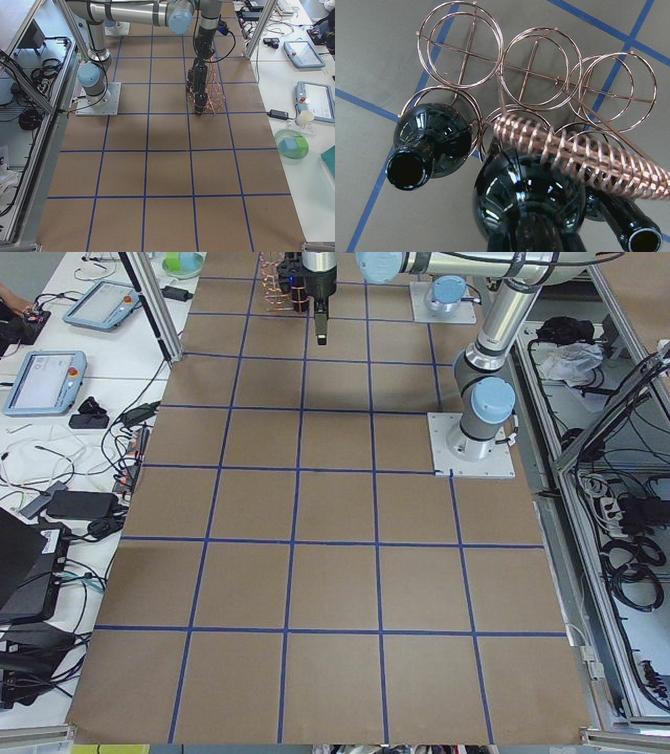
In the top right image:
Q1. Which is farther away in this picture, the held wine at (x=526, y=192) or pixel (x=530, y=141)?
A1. held wine at (x=526, y=192)

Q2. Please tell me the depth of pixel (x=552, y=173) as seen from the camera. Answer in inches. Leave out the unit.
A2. 7.2

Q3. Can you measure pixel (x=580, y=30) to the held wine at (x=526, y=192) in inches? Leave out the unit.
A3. 12.7

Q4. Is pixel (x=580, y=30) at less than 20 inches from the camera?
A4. Yep

